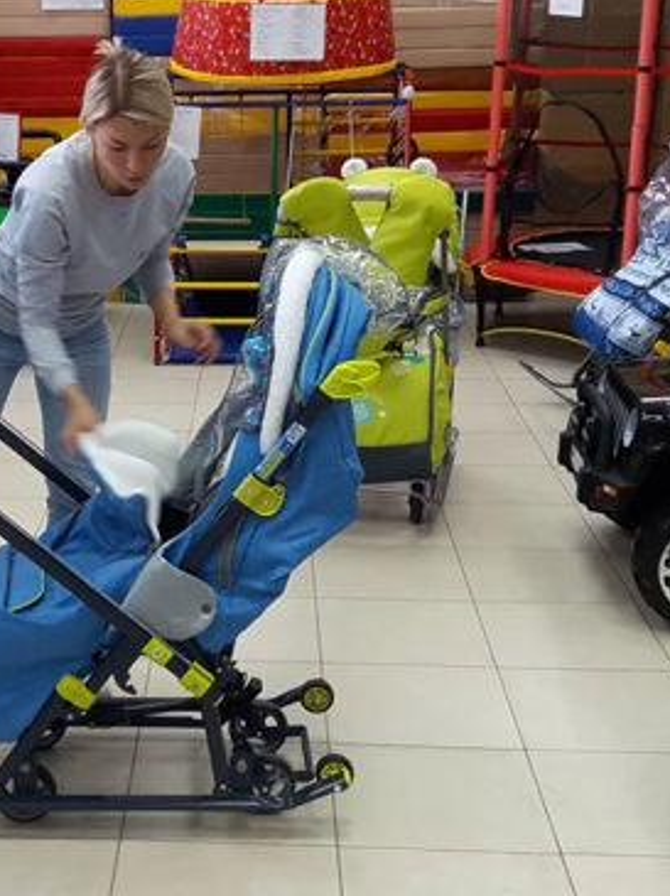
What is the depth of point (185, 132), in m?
7.145
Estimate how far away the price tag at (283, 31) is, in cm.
633.2
